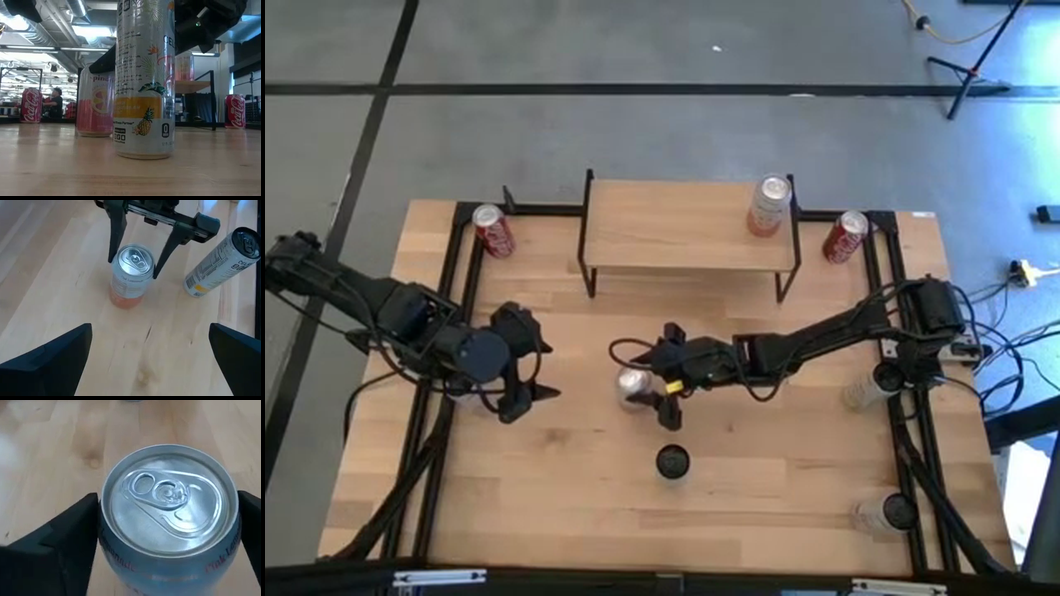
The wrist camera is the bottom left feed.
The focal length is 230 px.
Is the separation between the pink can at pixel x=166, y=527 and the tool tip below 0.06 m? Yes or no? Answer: Yes
